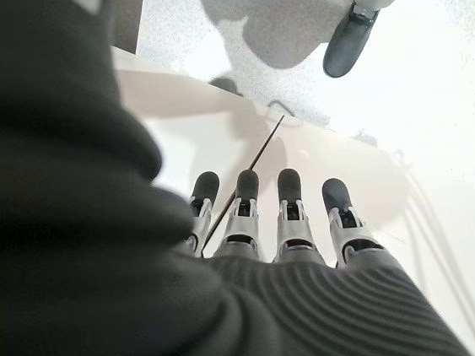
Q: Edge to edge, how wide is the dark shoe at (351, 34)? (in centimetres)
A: Best guess: 6.3 centimetres.
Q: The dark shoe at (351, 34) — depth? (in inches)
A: Its depth is about 18.9 inches.
